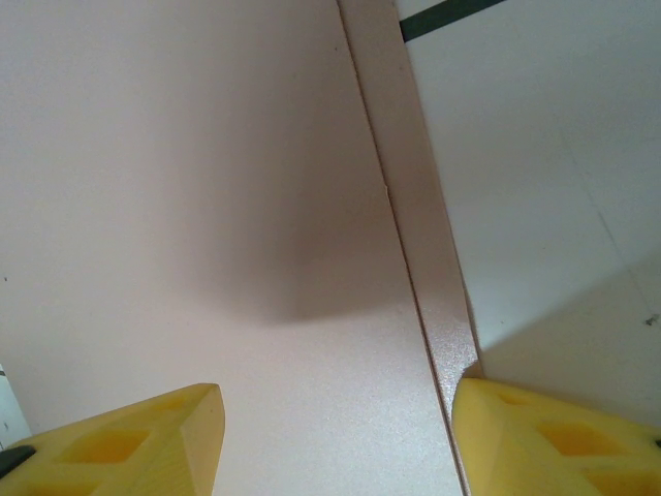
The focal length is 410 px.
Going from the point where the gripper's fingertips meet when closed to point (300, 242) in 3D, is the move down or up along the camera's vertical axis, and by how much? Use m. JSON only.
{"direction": "up", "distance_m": 0.037}

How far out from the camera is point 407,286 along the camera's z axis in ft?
0.295

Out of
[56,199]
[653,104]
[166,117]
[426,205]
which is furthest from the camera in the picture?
[56,199]

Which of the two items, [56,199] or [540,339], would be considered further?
[56,199]

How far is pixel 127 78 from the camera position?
119 millimetres

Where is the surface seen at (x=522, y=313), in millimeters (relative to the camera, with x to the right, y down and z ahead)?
(37, 12, 79)

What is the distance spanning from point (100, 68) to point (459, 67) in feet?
0.361

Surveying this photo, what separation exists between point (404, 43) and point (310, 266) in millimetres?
54

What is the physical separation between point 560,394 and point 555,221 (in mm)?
34

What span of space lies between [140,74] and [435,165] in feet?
0.294

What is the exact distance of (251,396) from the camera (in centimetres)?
13.1

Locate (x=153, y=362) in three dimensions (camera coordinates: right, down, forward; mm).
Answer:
(-70, 43, 160)

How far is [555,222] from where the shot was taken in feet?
0.235

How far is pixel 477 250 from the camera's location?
8.0cm

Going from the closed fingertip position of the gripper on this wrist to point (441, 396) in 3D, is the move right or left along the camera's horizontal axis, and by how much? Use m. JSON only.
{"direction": "right", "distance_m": 0.024}

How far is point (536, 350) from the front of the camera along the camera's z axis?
7.9cm

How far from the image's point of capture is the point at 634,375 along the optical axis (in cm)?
7.1

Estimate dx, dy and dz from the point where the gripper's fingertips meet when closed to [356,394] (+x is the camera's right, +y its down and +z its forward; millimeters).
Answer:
(5, 3, 14)

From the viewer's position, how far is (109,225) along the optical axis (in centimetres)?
14.8

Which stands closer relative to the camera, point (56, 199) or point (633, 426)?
point (633, 426)

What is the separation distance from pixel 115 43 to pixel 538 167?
0.120m

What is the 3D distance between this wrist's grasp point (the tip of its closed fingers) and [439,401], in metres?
0.023

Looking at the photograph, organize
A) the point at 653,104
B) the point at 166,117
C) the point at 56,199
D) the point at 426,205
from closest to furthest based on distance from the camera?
the point at 653,104 < the point at 426,205 < the point at 166,117 < the point at 56,199

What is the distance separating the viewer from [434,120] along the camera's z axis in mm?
78

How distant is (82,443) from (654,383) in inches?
3.86

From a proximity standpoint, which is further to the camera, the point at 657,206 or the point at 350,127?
the point at 350,127

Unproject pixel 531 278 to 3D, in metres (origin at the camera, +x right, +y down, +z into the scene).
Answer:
(0.038, 0.005, 0.076)
